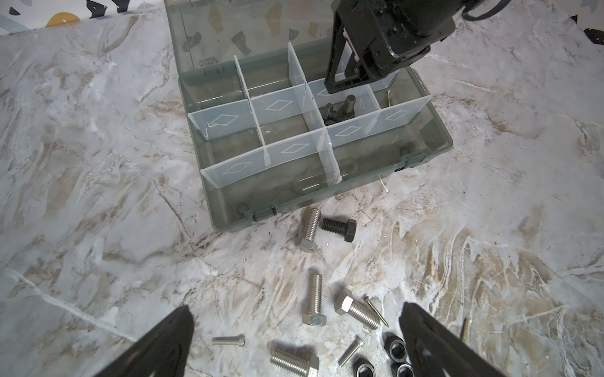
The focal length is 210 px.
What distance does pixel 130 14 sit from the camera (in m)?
0.351

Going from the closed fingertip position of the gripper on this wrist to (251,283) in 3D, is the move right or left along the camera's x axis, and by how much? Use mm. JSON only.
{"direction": "left", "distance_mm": 54}

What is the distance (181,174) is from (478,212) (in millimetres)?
404

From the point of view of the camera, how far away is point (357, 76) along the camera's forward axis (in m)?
0.209

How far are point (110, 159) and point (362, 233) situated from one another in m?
0.346

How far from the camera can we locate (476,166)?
30.8cm

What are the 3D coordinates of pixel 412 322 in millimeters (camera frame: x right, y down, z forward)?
(45, 46, 84)

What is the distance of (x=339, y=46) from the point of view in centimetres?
20.3

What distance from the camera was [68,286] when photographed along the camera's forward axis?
0.242 metres

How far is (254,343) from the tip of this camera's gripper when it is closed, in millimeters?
180

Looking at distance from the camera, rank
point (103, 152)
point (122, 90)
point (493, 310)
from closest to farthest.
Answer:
point (493, 310), point (103, 152), point (122, 90)

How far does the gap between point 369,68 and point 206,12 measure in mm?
342

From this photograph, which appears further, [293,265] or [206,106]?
[206,106]

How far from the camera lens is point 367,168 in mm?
298

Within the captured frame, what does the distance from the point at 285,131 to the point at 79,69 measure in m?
0.321

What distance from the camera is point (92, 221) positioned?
0.858 feet

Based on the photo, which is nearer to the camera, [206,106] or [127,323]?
[127,323]

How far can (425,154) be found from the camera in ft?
0.844

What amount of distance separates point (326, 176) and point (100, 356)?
1.033 ft

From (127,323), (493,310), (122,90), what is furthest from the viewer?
(122,90)

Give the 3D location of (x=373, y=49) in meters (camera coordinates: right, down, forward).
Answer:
(0.056, -0.103, 0.159)

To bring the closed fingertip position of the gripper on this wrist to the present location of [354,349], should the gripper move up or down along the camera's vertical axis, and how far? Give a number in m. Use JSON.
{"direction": "down", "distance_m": 0.106}

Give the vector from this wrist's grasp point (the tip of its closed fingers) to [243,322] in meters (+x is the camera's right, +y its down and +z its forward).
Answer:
(-0.061, 0.080, 0.147)

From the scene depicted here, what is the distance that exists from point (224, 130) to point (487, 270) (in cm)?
38.0

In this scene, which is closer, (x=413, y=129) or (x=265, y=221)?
(x=265, y=221)

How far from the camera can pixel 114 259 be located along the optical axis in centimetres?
25.2

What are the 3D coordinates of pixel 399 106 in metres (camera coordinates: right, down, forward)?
(0.125, -0.105, 0.262)
